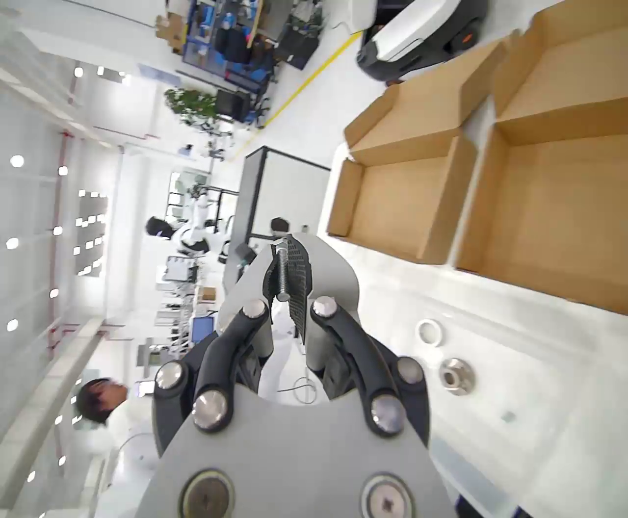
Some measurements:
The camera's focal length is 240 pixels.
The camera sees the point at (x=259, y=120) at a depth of 4.43 m.
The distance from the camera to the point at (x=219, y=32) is 3.26 m.
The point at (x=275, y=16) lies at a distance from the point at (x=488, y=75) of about 4.16 m.
